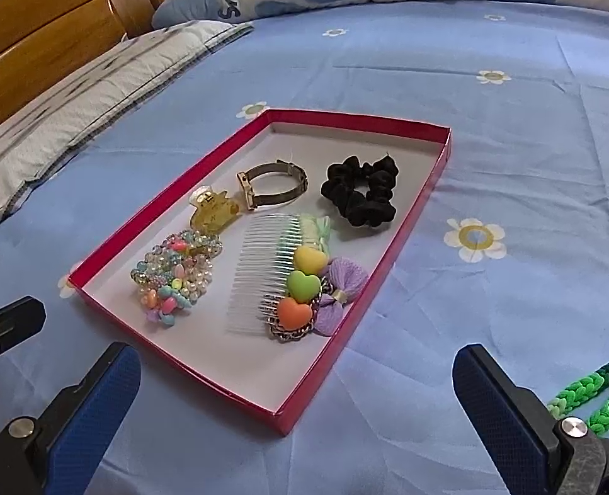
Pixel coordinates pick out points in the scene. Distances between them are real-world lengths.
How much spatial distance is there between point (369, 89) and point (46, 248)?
431 millimetres

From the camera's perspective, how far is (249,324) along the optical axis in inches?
9.66

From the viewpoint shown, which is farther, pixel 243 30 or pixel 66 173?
pixel 243 30

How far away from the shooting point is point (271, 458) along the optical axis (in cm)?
17.6

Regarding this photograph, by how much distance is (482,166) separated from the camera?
31.6 cm

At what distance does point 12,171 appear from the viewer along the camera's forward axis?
1.523 ft

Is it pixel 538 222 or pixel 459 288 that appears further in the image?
pixel 538 222

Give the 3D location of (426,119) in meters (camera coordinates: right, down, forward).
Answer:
(0.132, -0.136, 0.387)

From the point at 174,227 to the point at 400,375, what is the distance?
0.771ft

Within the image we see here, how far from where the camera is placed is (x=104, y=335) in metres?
0.254

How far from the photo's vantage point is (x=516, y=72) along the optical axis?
428mm

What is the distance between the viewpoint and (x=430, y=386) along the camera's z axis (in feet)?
0.623

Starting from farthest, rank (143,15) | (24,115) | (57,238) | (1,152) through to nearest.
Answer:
(143,15) > (24,115) > (1,152) > (57,238)

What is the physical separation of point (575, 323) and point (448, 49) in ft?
1.571

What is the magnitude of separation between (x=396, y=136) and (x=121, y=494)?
366 mm

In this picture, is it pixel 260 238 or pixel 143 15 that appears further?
pixel 143 15

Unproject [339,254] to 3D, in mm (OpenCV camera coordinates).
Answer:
(25, 5, 277)

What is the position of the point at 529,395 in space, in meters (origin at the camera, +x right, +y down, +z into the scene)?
(0.057, 0.038, 0.082)

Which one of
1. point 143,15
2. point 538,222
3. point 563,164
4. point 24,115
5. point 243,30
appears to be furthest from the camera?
point 143,15

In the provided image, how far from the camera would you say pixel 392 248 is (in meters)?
0.237

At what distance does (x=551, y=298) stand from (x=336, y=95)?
0.361m

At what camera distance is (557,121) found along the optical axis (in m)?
0.338

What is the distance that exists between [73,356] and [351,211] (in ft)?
0.764
